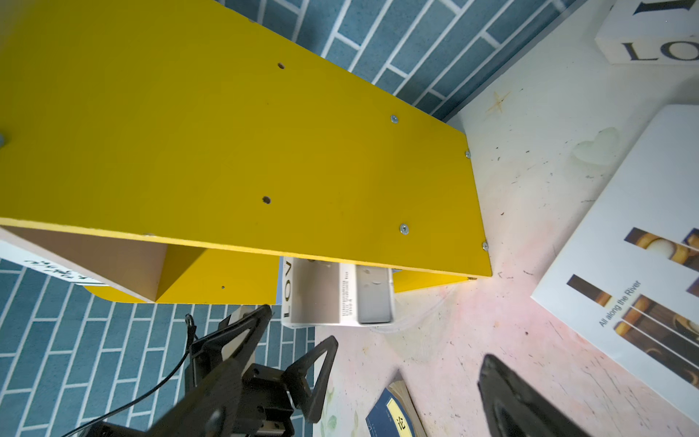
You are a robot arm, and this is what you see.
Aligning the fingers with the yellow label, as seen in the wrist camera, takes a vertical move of 33.5 centimetres down.
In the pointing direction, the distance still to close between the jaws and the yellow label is 15.0 centimetres.
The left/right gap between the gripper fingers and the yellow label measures 7.3 centimetres to the right.
